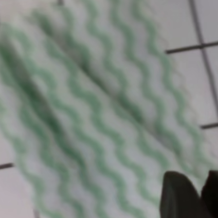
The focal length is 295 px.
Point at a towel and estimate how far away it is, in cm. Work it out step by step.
Location: (84, 117)
Opposite edges: (14, 149), (177, 71)
Size in the image = sqrt((177 - 14)^2 + (149 - 71)^2) = 181 px
Real size ≈ 12.0 cm
Distance from the camera = focal length * real size / size in the image = 295 * 12.0 / 181 = 19.6 cm
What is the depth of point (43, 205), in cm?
18.7
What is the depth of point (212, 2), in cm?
21.1
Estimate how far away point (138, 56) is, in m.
0.20
